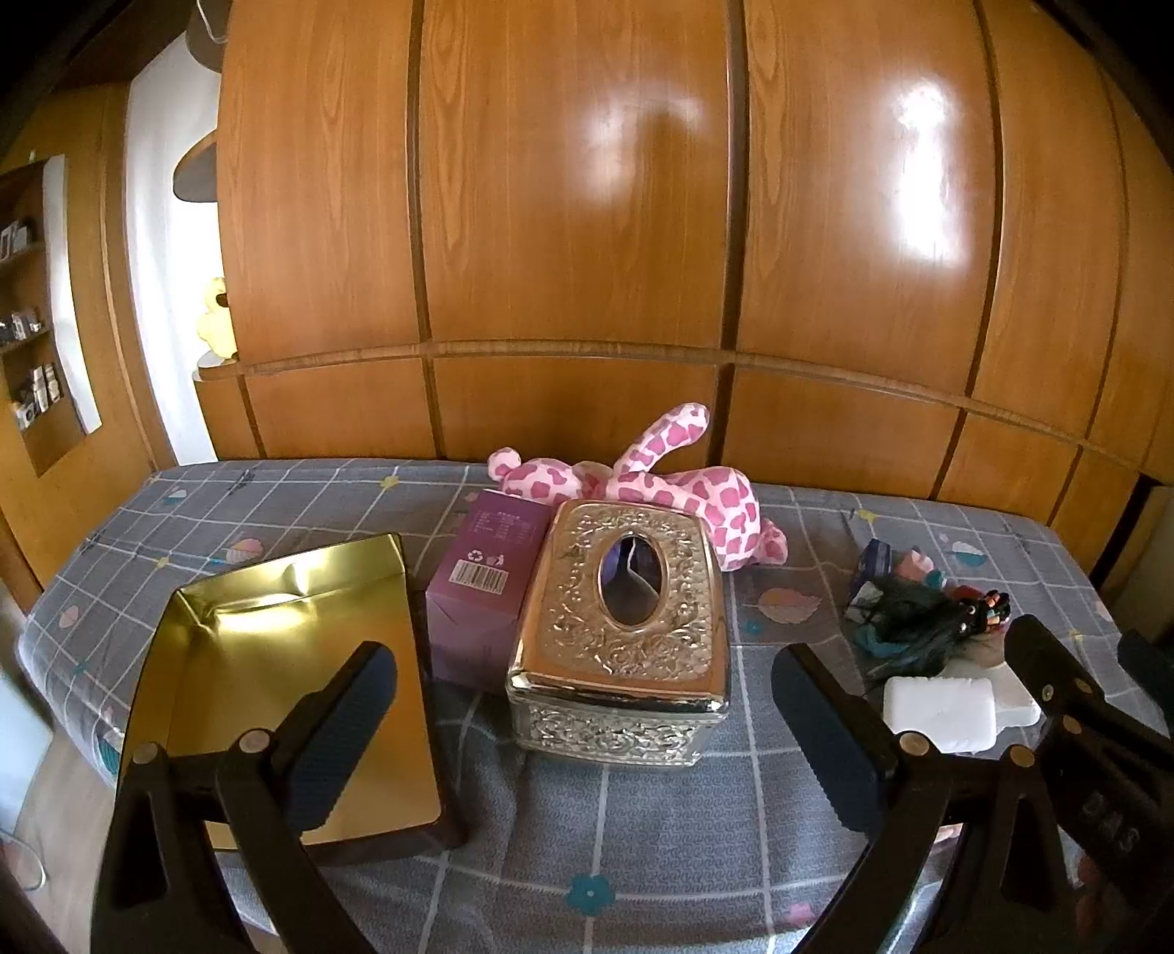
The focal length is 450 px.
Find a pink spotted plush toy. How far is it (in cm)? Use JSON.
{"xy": [661, 492], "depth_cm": 34.2}
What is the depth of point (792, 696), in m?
0.09
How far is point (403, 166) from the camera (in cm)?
39.6
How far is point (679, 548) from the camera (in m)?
0.29
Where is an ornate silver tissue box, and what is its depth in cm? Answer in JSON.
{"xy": [624, 624], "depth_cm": 23.9}
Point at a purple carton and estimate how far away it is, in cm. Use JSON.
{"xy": [485, 580], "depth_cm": 27.6}
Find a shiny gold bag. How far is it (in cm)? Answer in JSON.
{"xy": [294, 675], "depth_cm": 31.1}
